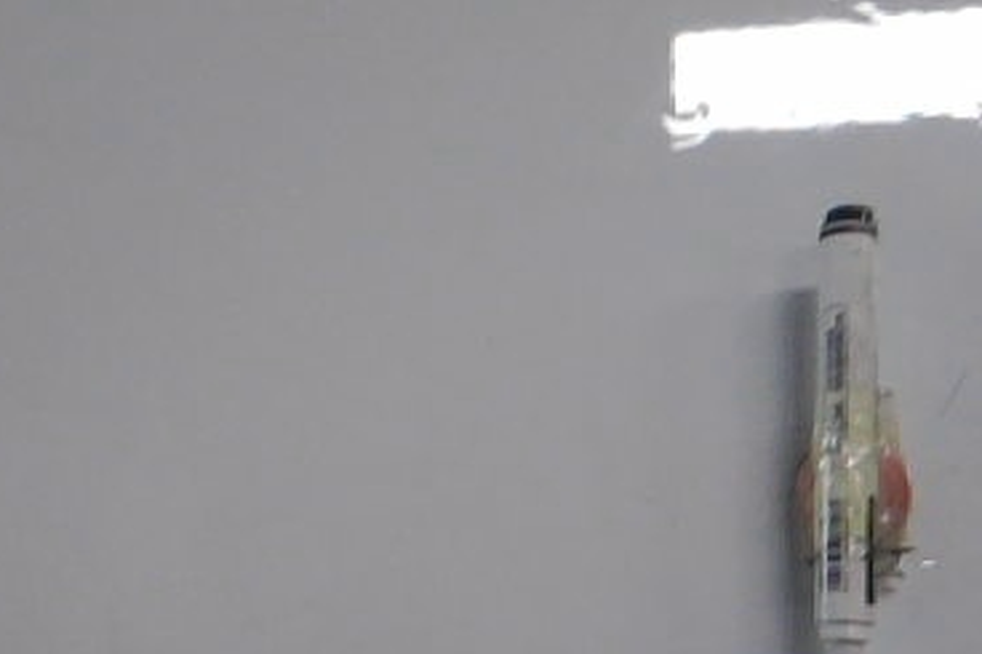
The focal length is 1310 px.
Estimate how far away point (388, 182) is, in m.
0.380
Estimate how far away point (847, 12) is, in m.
0.387
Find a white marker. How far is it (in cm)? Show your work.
Pixel: (852, 484)
Opposite edges: (804, 467), (903, 467)
Size in the image = 903 - 804 = 99 px
Real size: about 2.6 cm
Depth = focal length * real size / size in the image = 1310 * 2.6 / 99 = 34.4 cm
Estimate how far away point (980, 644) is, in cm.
35.0
